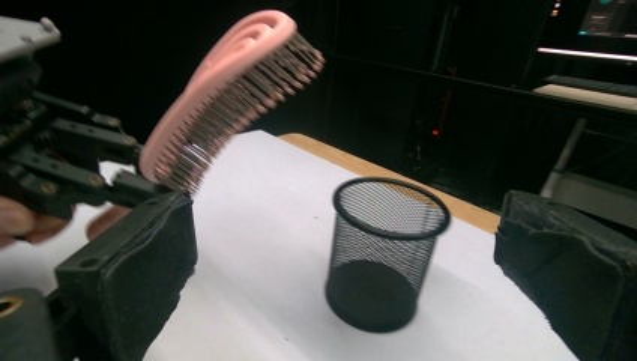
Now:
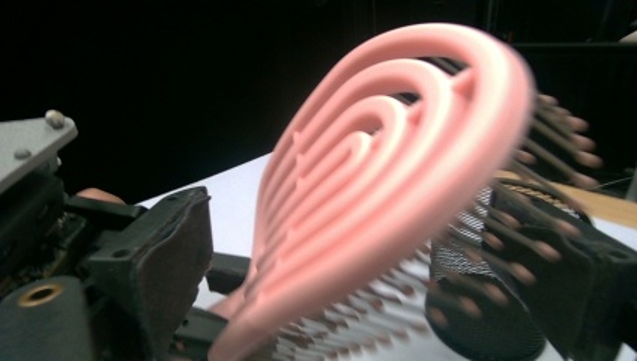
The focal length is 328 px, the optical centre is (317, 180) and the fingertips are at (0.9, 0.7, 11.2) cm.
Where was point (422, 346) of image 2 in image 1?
[315, 314]
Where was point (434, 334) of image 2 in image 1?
[327, 306]
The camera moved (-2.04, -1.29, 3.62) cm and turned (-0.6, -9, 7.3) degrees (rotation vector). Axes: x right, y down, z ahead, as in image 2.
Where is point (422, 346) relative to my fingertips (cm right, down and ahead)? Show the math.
Match in image 1: (315, 314)
Lens distortion: small
With the camera's turn undone = (315, 314) rotated by (0.6, 9, -7.3) degrees = (384, 308)
Parallax in x = 384 - 422 = -38 px
Pixels from centre = 384 - 317 = 67 px
Depth = (focal length × move right - pixels from centre × move ahead) / parallax = (328 × (-2.04) - 67 × 3.62) / (-38) = (-669.12 - 242.54) / (-38) = -911.66 / (-38) = 24.0 cm
Right of the camera ≈ 7.8 cm
Down from the camera ≈ 12.3 cm
Offset = (right, down, depth) - fingertips = (7.8, 12.3, 24.0) - (0.9, 0.7, 11.2) = (6.9, 11.6, 12.8) cm
Would the fingertips close on that exact spot? no
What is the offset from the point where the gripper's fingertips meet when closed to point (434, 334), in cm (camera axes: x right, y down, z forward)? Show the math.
Match in image 1: (327, 306)
Lens distortion: small
With the camera's turn undone = (327, 306) rotated by (0.6, 9, -7.3) degrees = (395, 299)
Parallax in x = 395 - 434 = -39 px
Pixels from centre = 395 - 317 = 78 px
Depth = (focal length × move right - pixels from centre × move ahead) / parallax = (328 × (-2.04) - 78 × 3.62) / (-39) = (-669.12 - 282.36) / (-39) = -951.48 / (-39) = 24.4 cm
Right of the camera ≈ 8.8 cm
Down from the camera ≈ 11.6 cm
Offset = (right, down, depth) - fingertips = (8.8, 11.6, 24.4) - (0.9, 0.7, 11.2) = (7.9, 10.9, 13.2) cm
Would the fingertips close on that exact spot? no
